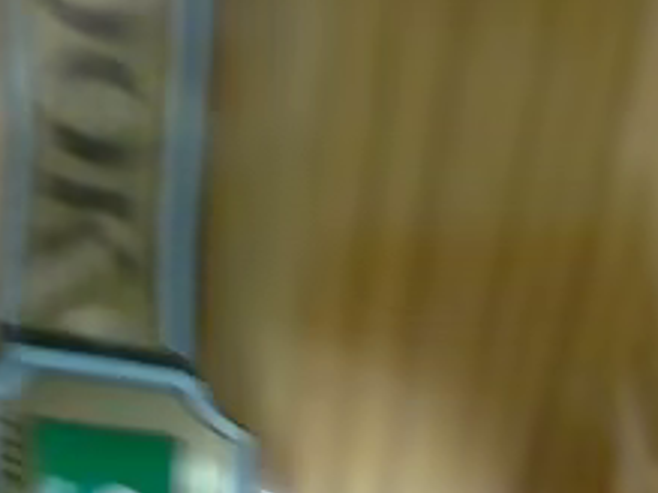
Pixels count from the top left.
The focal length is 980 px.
Question: Kindly provide the distance between the surface at (x=316, y=293) and the surface at (x=566, y=251). A rough figure will do.
Answer: Roughly 2 cm.

Question: Give me the depth of the surface at (x=208, y=452). A rough figure will do.
Answer: 8 cm from the camera.

Question: Report the depth value at the surface at (x=316, y=293). A rough figure will do.
Answer: It's 7 cm away.

Question: What is the depth value of the surface at (x=103, y=281)? A rough figure will do.
Answer: Approximately 8 cm.

Question: In three-dimensional space, how far apart are the surface at (x=359, y=332) and the surface at (x=100, y=257)? A rough figure will do.
Answer: Around 2 cm.

Question: Find the distance between the surface at (x=100, y=257) and the camera. A rough figure will do.
Answer: Roughly 8 cm.

Question: For this image, determine the depth of the surface at (x=359, y=332). A rough figure will do.
Answer: That's 8 cm.

Question: Depth reading at the surface at (x=566, y=251)? A rough figure will do.
Answer: Looks like 7 cm.

